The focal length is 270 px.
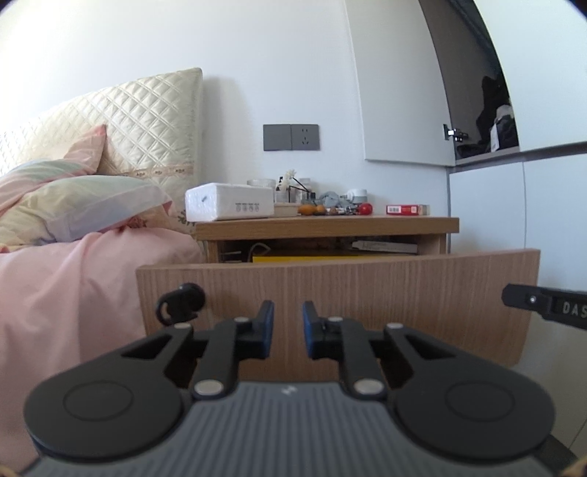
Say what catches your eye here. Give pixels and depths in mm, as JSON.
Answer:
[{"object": "white rectangular box", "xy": [229, 202], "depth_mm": 420}]

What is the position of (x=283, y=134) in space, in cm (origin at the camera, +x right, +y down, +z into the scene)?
(-2.5, -34.0, 80.2)

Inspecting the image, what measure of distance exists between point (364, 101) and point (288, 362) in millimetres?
845

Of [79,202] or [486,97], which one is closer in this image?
[79,202]

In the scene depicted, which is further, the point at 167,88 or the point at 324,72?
the point at 324,72

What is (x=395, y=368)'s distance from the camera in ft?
0.257

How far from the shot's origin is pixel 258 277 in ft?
0.648

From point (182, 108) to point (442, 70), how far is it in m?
0.946

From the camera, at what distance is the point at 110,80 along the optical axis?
71.2cm

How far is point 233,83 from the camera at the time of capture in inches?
30.30

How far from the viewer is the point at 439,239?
38.8 centimetres

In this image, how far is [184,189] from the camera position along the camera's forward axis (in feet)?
2.214

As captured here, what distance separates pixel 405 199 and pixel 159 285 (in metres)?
0.841

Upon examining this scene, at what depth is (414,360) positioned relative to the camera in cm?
6.8

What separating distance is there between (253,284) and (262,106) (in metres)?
0.755

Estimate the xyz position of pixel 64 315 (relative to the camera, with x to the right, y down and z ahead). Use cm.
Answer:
(-19.0, 6.0, 16.2)

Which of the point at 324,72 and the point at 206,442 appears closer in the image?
the point at 206,442

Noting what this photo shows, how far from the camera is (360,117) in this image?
796 millimetres
